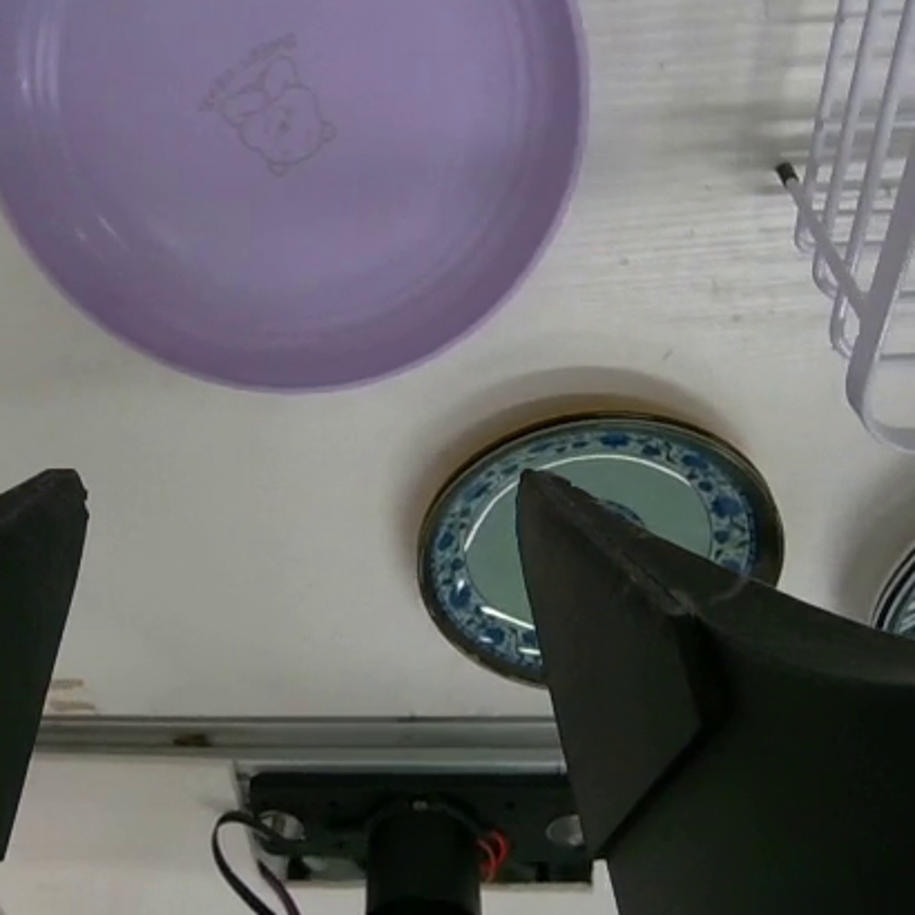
To line the gripper up with the lilac plate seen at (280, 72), it needs to move 0.4 in left.
Taken left-right from the claw, the rack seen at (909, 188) is located 5.4 in right.
